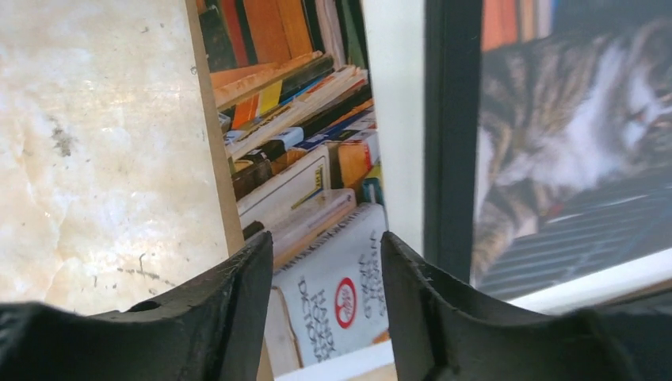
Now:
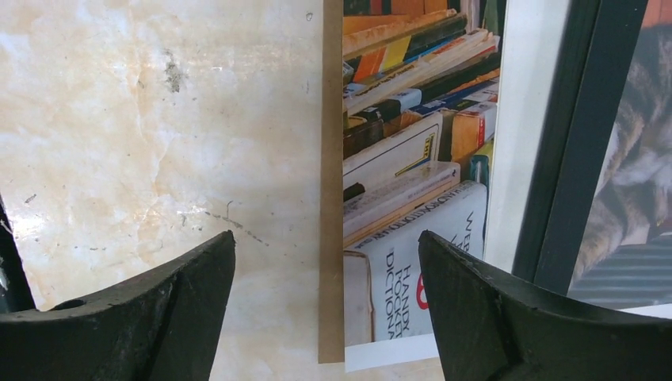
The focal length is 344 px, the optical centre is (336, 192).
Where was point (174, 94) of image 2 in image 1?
[66, 158]
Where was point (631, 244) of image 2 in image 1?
[524, 236]
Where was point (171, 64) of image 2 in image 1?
[58, 130]
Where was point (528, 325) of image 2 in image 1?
on the gripper
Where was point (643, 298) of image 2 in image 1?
[544, 281]
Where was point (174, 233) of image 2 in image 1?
[87, 295]
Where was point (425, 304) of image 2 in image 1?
[347, 323]
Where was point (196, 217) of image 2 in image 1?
[108, 276]
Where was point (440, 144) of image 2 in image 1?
[330, 173]
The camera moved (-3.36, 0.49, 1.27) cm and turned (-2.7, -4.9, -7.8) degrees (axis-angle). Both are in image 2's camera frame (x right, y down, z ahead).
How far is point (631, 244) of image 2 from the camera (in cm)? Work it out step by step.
In image 1: (524, 236)
Lens distortion: small
With the camera's turn undone = (524, 236) rotated by (2.7, 4.9, 7.8) degrees = (555, 250)
Parallax in x = 555 - 631 = -76 px
Pixels from centre = 555 - 336 = 219 px
Depth = (focal length * move right - pixels from centre * move ahead) / parallax = (344 * (-3.36) - 219 * 1.27) / (-76) = (-1155.84 - 278.13) / (-76) = -1433.97 / (-76) = 18.9 cm
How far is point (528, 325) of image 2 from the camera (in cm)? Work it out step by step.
In image 1: it moves with the camera, so can't triangulate
Depth by eye: about 6.6 cm
